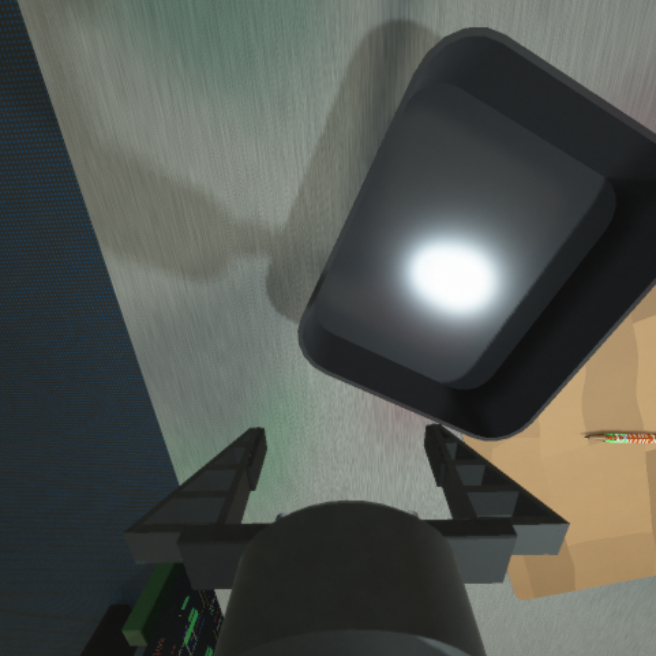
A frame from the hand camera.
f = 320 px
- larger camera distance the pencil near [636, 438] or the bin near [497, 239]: the pencil
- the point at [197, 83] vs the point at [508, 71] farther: the point at [197, 83]
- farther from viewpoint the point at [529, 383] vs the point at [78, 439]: the point at [78, 439]
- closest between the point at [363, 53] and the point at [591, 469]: the point at [363, 53]
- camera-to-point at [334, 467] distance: 15.5 inches
